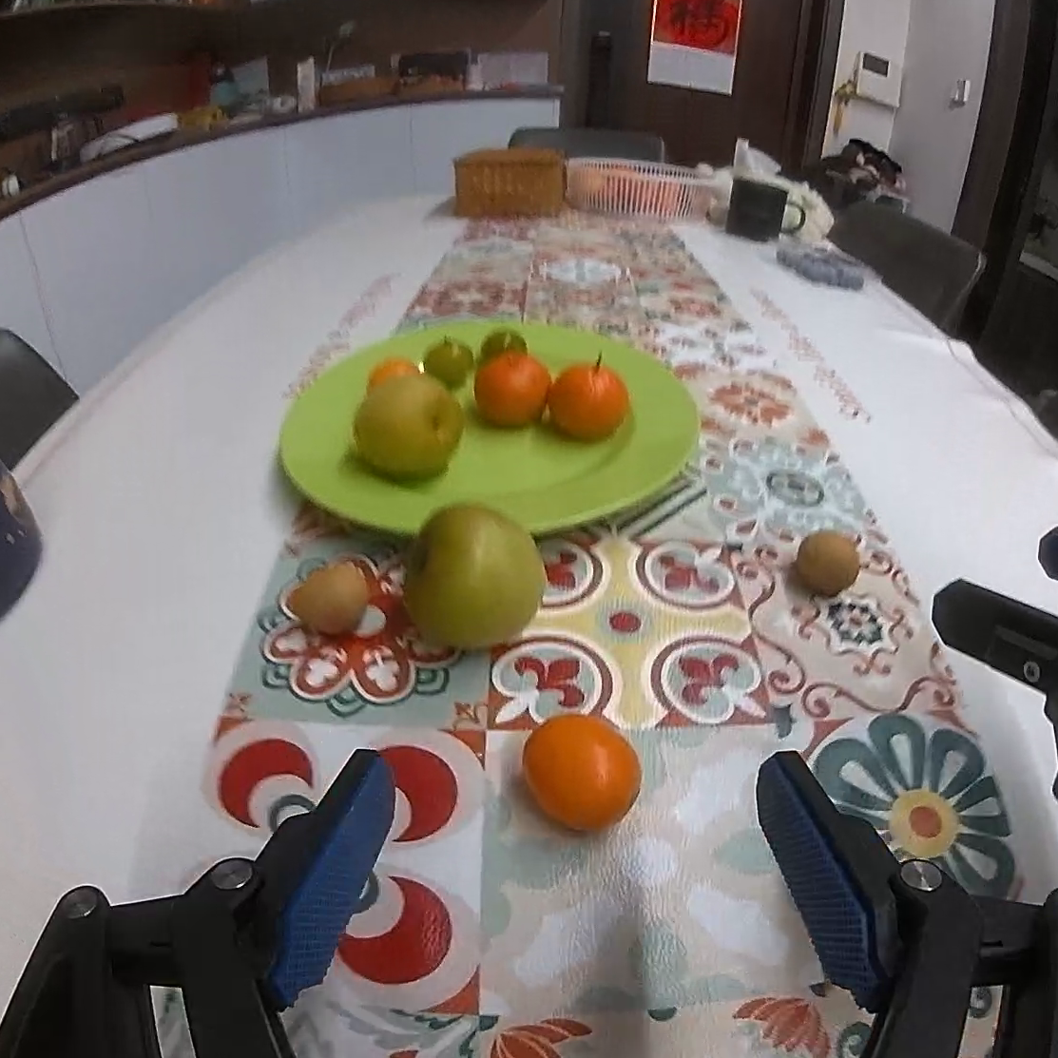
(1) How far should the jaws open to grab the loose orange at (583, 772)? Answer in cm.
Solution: Probably around 3.5 cm.
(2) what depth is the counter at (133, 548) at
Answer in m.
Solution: Depth: 0.236 m.
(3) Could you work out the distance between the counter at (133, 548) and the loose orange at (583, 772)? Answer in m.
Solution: Close to 0.253 m.
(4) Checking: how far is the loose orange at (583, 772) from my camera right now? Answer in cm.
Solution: That's 15.3 cm.
